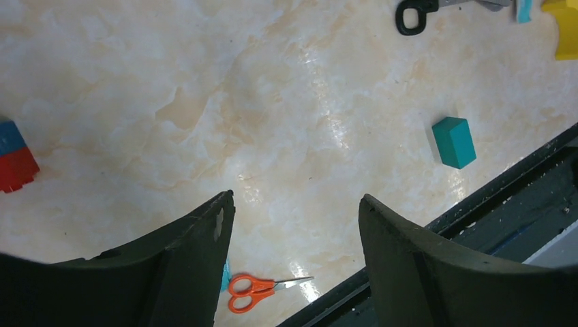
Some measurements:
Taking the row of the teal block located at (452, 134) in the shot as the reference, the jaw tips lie below it.
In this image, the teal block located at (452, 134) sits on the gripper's right.
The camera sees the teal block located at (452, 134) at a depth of 30.3 cm.
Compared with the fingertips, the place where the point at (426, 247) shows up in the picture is lower.
